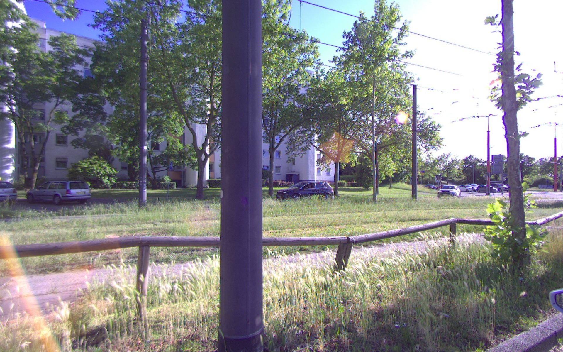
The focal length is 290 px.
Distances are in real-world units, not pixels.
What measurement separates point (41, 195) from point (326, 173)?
160 ft

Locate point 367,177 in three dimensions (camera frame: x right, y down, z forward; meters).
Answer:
(13.93, -0.04, 48.06)

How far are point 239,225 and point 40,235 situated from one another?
4.65 m

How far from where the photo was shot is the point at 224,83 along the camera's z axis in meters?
2.05

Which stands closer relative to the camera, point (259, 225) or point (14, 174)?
point (259, 225)

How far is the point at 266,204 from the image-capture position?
42.9 ft

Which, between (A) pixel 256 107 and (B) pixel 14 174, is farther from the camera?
(B) pixel 14 174

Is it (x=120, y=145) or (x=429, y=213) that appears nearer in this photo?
(x=429, y=213)

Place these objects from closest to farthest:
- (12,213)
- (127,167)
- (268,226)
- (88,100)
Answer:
(268,226), (12,213), (88,100), (127,167)

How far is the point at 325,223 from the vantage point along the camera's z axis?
30.4 ft

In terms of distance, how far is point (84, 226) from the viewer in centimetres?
811

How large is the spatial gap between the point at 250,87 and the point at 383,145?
38980 millimetres

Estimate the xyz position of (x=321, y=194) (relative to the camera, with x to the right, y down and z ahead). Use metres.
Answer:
(2.40, 1.01, 18.14)

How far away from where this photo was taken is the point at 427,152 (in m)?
34.3

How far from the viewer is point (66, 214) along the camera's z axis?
9.24 meters

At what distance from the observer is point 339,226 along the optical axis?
8.57 metres

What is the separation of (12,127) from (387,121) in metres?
39.1

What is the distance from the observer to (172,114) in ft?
102

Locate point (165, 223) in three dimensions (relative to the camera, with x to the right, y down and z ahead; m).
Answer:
(-3.34, 1.21, 8.15)

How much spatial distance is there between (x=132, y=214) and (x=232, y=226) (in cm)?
424

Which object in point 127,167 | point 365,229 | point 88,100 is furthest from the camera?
point 127,167

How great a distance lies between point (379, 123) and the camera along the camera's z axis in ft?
104

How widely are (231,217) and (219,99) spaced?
8605 mm
